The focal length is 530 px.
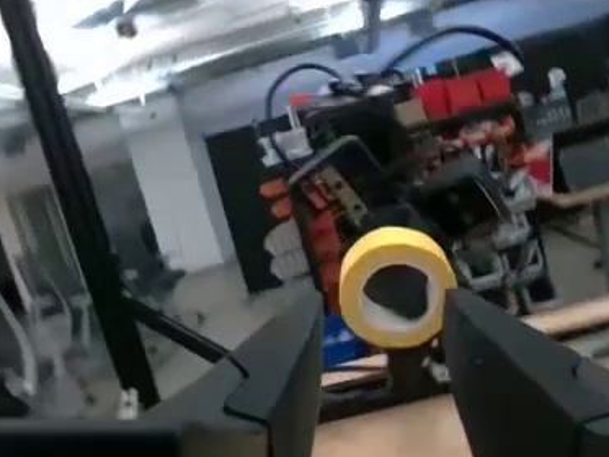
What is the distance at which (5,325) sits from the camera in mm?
3155

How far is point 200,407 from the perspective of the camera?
0.200ft

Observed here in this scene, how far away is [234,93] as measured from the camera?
464.7 cm

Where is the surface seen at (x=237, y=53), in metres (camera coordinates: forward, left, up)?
(4.531, 0.571, 1.509)

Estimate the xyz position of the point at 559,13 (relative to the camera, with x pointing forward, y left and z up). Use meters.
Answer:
(4.362, -2.187, 1.842)

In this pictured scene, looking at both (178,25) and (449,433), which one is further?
(178,25)

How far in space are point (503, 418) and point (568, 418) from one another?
1.8 centimetres

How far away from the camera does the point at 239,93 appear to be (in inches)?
182.71

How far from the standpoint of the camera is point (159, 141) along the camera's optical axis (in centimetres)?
476.9

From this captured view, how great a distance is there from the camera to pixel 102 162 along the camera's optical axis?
4795mm

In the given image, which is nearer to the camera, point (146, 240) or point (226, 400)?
point (226, 400)

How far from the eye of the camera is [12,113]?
438.9 centimetres

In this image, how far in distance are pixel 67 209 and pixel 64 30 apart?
4032mm

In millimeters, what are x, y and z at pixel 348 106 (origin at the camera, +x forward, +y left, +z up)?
(392, -33, 91)

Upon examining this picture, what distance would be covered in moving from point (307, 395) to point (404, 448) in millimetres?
564

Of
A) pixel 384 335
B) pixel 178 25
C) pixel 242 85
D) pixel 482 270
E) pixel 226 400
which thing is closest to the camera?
pixel 226 400

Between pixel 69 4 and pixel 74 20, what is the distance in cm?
11.8

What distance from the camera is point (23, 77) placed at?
66.4 centimetres

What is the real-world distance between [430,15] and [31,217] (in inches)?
148.69

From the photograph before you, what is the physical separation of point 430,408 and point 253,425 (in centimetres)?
65.3

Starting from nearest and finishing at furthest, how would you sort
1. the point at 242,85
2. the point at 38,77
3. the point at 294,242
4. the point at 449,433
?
the point at 449,433, the point at 38,77, the point at 294,242, the point at 242,85

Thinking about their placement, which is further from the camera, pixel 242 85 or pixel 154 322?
pixel 242 85

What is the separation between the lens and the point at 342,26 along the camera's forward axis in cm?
447.6
